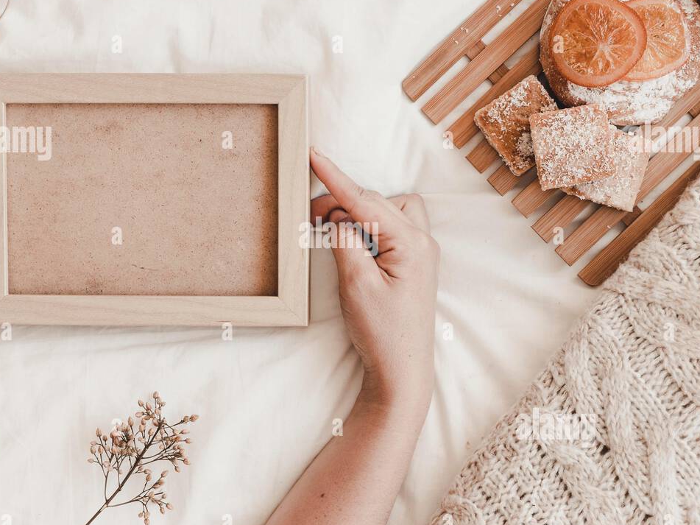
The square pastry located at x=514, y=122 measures 3.7 centimeters across.
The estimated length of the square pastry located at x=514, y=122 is 6.0 centimeters.
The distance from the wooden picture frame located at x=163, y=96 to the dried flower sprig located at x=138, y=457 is 23.2 centimeters.
